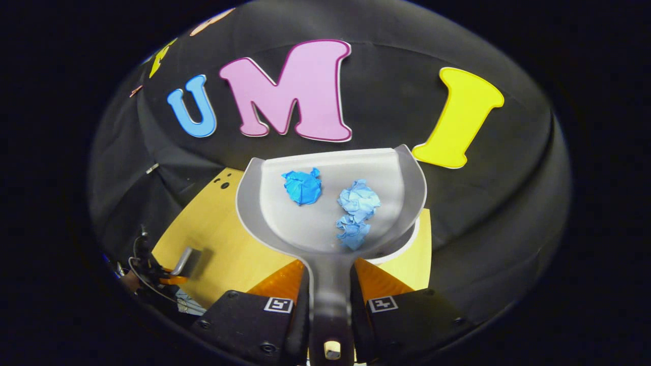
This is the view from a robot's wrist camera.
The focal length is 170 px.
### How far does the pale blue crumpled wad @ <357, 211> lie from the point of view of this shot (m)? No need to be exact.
about 0.16 m

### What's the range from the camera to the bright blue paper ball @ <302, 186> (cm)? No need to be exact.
about 18 cm

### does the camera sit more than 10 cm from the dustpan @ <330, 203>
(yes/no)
yes

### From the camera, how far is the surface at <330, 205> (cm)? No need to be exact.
about 18 cm

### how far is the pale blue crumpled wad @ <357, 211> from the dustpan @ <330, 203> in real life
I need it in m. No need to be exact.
about 0.03 m

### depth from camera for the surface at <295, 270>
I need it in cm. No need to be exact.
about 11 cm

